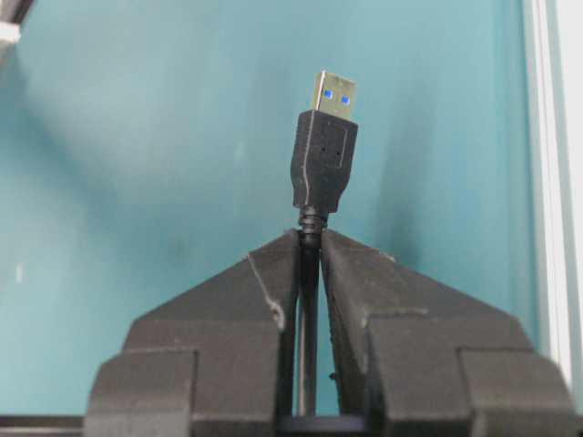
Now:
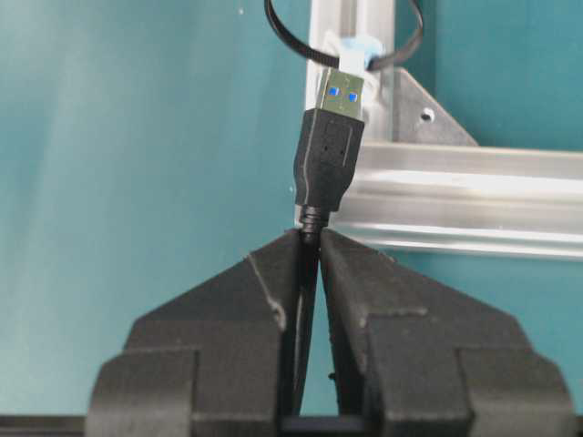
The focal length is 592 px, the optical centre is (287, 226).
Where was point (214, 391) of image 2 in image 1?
on the gripper
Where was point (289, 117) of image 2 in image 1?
out of view
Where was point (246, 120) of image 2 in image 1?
out of view
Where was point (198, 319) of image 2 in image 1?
on the gripper
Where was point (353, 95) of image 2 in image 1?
moved
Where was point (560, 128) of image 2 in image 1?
out of view
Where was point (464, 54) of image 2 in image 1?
out of view
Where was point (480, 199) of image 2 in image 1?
out of view
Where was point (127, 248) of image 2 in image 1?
out of view
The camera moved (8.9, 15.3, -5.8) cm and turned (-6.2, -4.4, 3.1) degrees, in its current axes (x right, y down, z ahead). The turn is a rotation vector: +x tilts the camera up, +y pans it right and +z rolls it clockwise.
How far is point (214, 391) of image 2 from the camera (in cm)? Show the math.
In image 1: it moves with the camera, so can't triangulate
Depth by eye ~ 6.8 cm
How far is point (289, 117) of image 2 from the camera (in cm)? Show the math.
In image 1: out of view, so can't triangulate
Depth by eye ~ 23.4 cm
